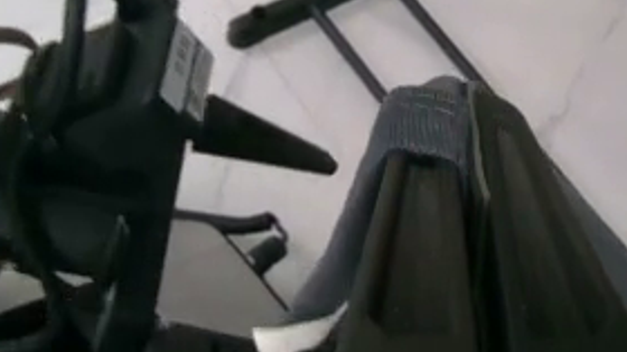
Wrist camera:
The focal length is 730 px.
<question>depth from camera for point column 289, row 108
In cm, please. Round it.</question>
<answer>107 centimeters</answer>
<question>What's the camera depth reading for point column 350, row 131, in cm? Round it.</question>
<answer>105 centimeters</answer>
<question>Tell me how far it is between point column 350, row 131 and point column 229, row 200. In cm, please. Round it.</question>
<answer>20 centimeters</answer>
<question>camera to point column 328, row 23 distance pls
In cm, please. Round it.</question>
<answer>111 centimeters</answer>
